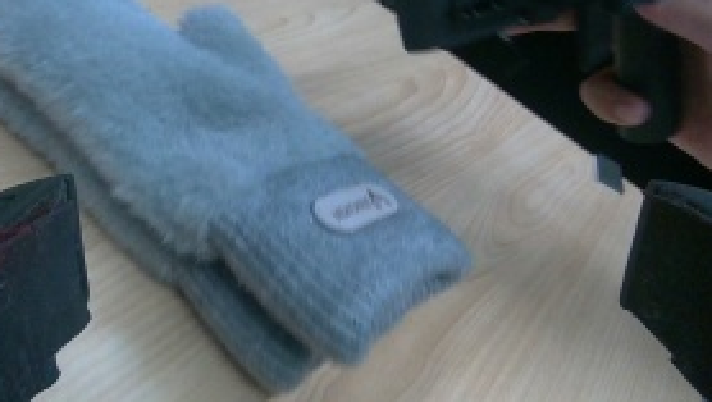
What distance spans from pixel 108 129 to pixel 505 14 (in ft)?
0.492

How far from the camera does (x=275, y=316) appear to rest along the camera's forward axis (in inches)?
7.39

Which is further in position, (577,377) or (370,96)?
(370,96)

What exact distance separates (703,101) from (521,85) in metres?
0.295

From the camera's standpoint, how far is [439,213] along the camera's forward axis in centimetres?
32.2

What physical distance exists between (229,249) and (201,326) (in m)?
0.037

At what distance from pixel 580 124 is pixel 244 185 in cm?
38.7

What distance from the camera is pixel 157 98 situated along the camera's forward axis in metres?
0.218

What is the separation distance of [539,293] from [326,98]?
0.568 ft

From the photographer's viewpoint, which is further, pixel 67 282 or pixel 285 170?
pixel 285 170

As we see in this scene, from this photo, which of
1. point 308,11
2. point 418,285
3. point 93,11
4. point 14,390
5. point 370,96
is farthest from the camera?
point 308,11

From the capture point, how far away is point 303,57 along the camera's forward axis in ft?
1.283

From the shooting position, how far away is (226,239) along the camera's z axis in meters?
0.189

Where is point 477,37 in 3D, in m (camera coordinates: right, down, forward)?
(0.040, -0.055, 0.188)

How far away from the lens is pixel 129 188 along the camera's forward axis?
20.0 centimetres

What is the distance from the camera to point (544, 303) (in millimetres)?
303

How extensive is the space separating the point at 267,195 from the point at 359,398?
0.084m

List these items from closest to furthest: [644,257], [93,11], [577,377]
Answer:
1. [644,257]
2. [93,11]
3. [577,377]

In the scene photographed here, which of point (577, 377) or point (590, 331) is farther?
point (590, 331)

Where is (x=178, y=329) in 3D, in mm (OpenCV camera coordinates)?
(-66, 47, 201)

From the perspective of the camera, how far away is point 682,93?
24.2cm

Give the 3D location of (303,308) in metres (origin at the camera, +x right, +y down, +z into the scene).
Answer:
(-0.017, 0.034, 0.178)

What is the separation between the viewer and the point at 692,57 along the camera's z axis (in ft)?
0.768
